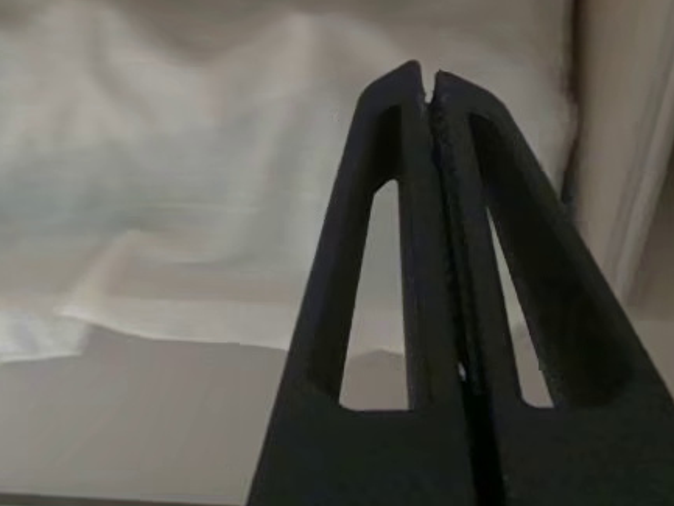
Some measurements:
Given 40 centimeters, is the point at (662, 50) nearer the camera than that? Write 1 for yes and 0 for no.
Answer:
0
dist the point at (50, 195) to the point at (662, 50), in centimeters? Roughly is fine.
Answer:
52 centimeters.
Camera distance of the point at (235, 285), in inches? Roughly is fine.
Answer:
34 inches.
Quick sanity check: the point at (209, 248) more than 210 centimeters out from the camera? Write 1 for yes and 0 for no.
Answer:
0
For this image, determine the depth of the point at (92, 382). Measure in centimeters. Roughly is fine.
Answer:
98 centimeters.
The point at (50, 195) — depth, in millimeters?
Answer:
889 millimeters.
